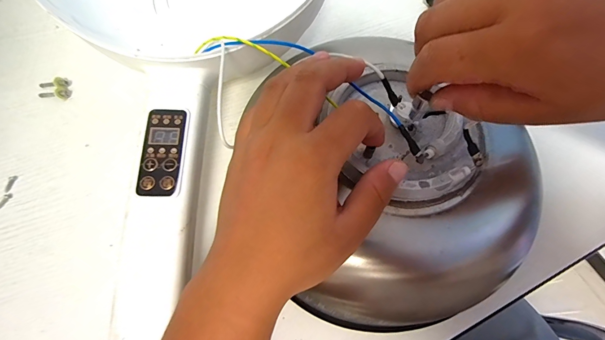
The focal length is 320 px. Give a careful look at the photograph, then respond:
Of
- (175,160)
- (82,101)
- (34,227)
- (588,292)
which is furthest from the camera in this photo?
(588,292)

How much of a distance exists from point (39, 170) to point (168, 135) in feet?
0.467

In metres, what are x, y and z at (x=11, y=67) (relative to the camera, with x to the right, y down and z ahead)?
(-0.287, -0.101, 0.316)

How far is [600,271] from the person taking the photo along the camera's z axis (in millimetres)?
1027

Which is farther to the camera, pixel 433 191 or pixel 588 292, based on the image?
pixel 588 292

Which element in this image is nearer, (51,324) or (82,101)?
(51,324)

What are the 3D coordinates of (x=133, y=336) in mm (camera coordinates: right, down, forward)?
(-98, 96, 186)

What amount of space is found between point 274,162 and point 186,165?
8.5 cm

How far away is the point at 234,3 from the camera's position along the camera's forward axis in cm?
32.4

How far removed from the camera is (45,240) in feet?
0.802

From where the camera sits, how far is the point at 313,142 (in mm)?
152

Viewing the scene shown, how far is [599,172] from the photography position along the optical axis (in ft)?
0.988

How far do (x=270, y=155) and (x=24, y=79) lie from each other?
307mm

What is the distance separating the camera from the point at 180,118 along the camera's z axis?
0.219m

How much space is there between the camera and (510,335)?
0.387 metres

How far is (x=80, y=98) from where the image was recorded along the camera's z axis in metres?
0.305

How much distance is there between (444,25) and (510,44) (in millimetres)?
32

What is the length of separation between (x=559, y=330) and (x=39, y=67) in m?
0.695

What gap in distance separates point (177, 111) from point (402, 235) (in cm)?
17.7

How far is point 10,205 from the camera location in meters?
0.257

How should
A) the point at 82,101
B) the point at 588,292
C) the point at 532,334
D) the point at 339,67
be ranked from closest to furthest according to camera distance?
the point at 339,67, the point at 82,101, the point at 532,334, the point at 588,292

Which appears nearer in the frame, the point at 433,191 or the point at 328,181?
the point at 328,181

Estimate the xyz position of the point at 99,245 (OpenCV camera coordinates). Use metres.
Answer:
(-0.154, 0.057, 0.243)
